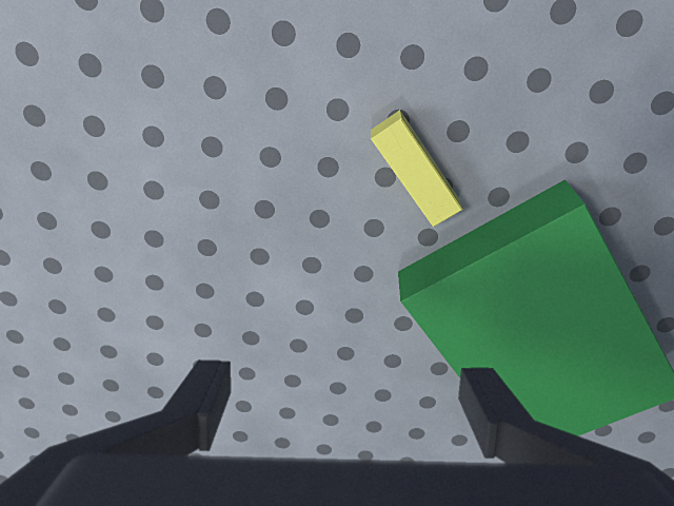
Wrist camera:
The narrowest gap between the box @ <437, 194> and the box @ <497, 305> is 2.3 centimeters.
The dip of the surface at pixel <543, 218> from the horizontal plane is 89 deg.
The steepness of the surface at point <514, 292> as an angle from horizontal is 0 deg.
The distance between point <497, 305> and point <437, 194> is 7.4 centimeters.
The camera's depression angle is 60 deg.
